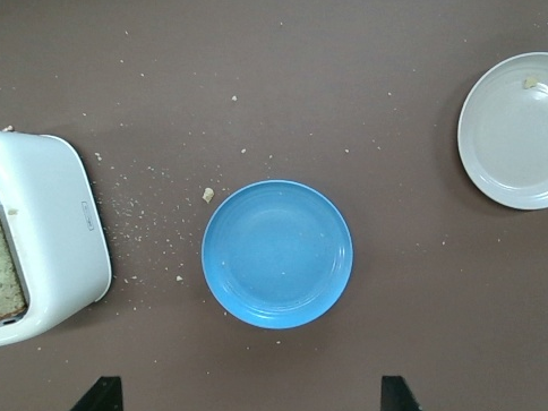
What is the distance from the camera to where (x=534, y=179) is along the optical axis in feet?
1.860

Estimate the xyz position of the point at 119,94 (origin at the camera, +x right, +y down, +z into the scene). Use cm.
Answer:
(-20.3, -14.5, 58.2)

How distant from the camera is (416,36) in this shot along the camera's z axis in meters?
0.568

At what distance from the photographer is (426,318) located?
1.959 ft

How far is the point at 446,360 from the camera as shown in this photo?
0.601 meters

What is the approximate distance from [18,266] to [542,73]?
25.82 inches

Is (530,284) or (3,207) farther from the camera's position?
(530,284)

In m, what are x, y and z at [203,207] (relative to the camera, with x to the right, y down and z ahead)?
(-0.095, 0.003, 0.592)

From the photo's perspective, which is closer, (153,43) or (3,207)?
(3,207)

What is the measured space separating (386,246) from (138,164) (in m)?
0.350

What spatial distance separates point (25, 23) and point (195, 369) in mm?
514

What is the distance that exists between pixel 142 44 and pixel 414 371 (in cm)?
57.7

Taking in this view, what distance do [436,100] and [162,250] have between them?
416 mm

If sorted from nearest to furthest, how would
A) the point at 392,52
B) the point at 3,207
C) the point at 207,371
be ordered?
the point at 3,207, the point at 392,52, the point at 207,371

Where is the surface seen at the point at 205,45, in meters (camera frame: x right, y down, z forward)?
(-0.089, -0.206, 0.575)

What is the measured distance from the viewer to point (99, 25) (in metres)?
0.575

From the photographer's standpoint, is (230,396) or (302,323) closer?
(302,323)

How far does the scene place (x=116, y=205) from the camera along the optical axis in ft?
1.948

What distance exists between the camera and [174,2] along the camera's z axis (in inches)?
22.49

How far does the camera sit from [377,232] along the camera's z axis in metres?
0.589

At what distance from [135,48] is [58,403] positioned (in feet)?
1.663

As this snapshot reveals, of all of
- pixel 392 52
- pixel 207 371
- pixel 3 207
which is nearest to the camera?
pixel 3 207

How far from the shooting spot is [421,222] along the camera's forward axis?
0.586 metres
